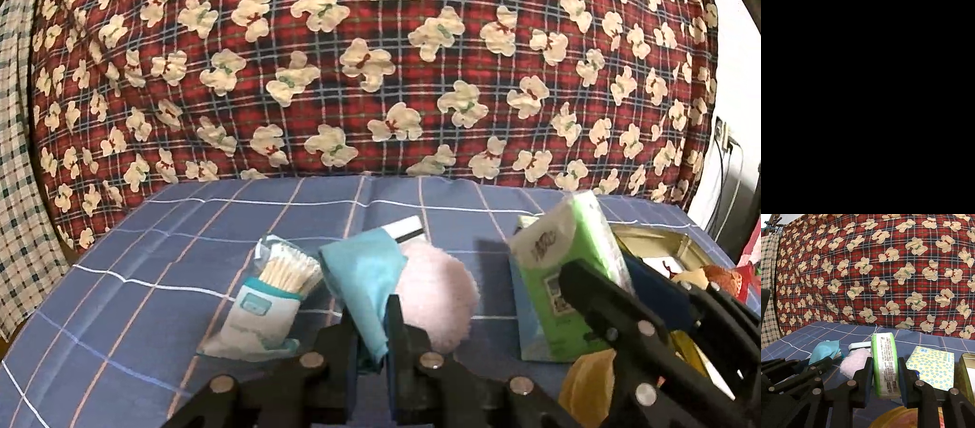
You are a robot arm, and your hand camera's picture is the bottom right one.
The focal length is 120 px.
please estimate depth for the green tissue pack at <885, 363>

10.2 cm.

What's farther from the viewpoint: the dotted tissue pack at <934, 368> or the round gold lid at <894, 427>?

The dotted tissue pack.

Estimate the camera's range to point <828, 286>.

49.8 cm.

What's the range from the camera to the teal cloth at <826, 351>?

16.3 cm.

What's the depth to point <907, 345>?

33.3 cm.

Is it the case that point <962, 320> lies farther from the camera than point <857, 367>?

Yes.

How far away does point <906, 385> sit from the point where this was shot?

6.9 cm.

Distance of point <824, 272> from the lens?

48.6 cm.

